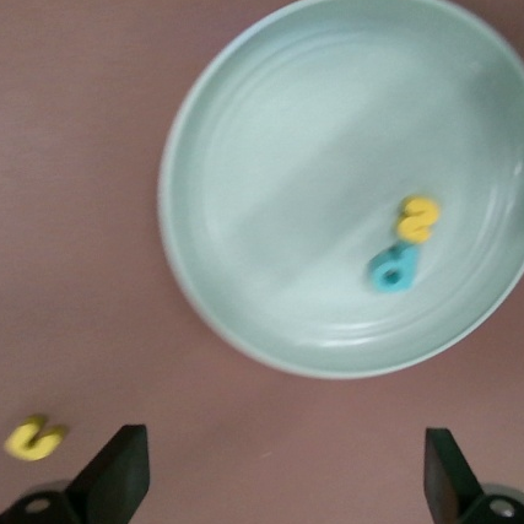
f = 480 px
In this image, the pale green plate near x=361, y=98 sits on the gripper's right.
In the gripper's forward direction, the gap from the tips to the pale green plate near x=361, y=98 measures 9.0 centimeters.
